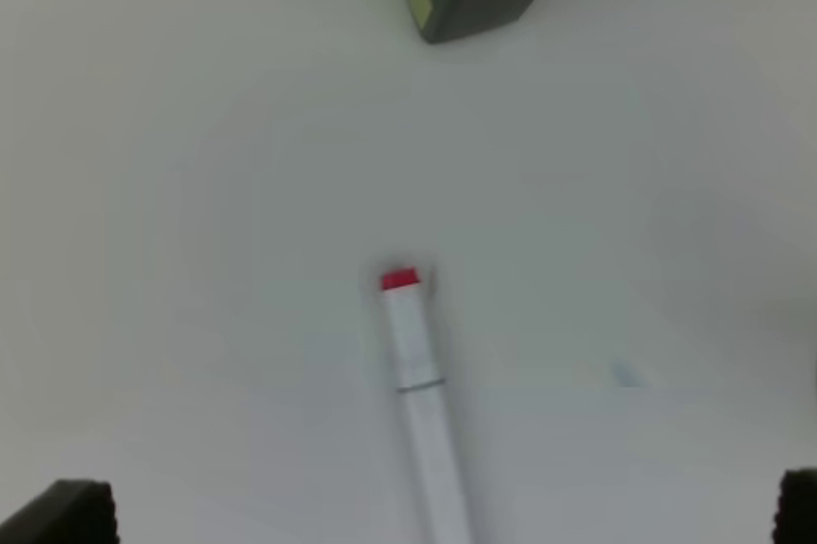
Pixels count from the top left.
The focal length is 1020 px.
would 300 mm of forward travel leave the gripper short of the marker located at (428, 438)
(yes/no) No.
